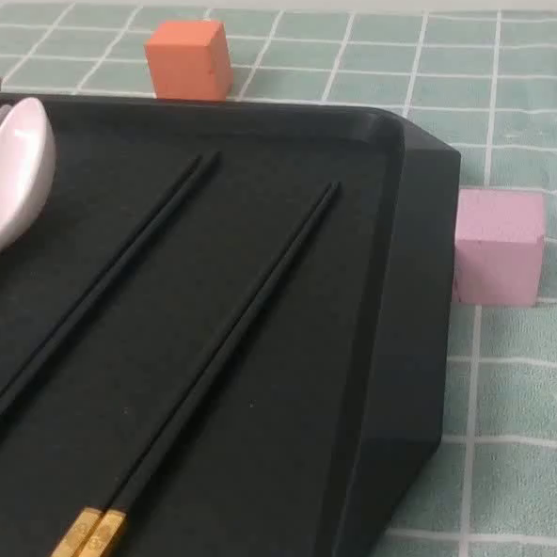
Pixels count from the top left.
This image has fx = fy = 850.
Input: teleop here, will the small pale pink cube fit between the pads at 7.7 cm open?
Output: Yep
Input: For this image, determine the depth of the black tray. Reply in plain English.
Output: It's 30.6 cm away.
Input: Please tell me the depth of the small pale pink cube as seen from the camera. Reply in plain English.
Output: I'd estimate 32.4 cm.
